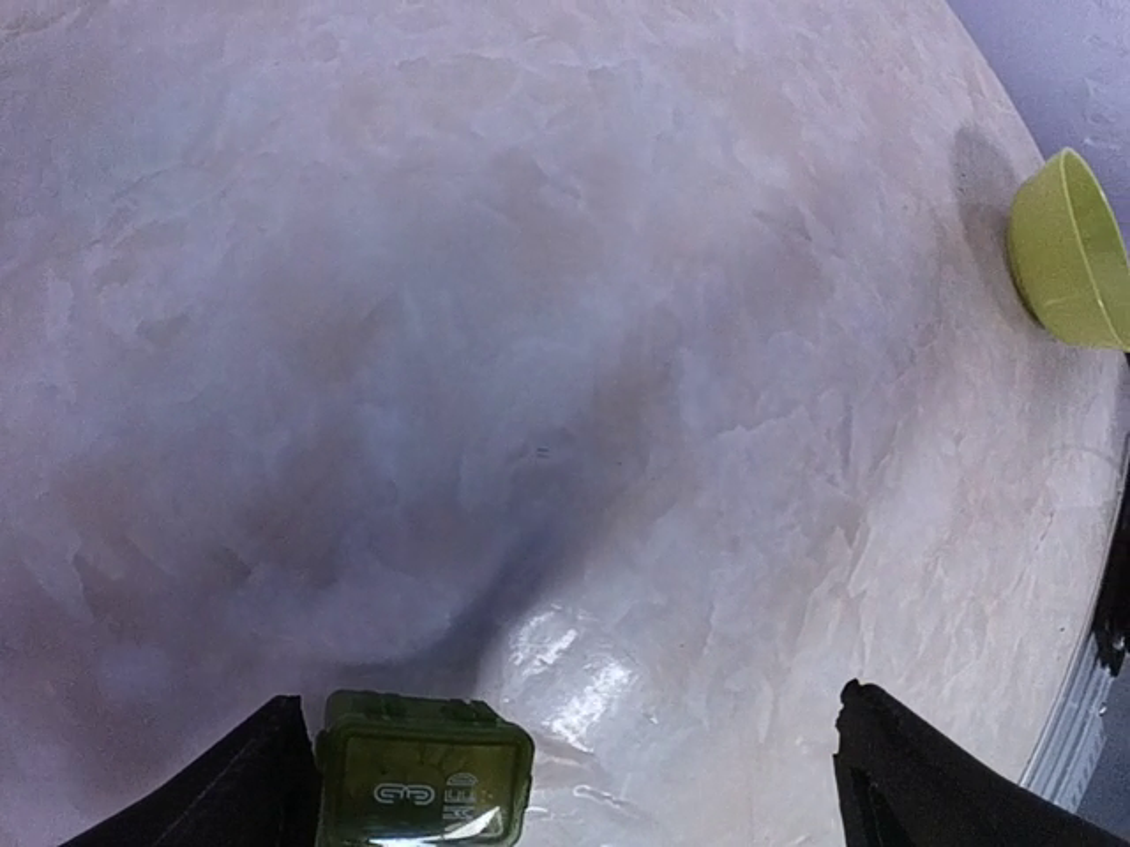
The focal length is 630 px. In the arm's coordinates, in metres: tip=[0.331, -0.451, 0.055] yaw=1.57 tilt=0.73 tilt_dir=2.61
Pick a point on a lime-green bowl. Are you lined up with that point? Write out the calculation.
Lime-green bowl: pixel (1065, 239)
Spot straight below the gripper: (492, 675)
Gap right in the picture ≈ 0.260 m
Gap up in the picture ≈ 0.152 m
Picture right, in the arm's axes = (cos(yaw), sin(yaw)) = (cos(1.57), sin(1.57)) = (0.001, 1.000)
Picture up, in the arm's axes = (-sin(yaw), cos(yaw)) = (-1.000, 0.001)
Move = gap right × picture right + gap up × picture up = 0.260 × (0.001, 1.000) + 0.152 × (-1.000, 0.001) = (-0.152, 0.260) m
Goal = tip + move = (0.331, -0.451) + (-0.152, 0.260) = (0.179, -0.191) m
Distance to move = √((-0.152)² + 0.260²) = 0.301 m
Lined up (within 0.02 m)? 0.301 ≥ 0.02, so no
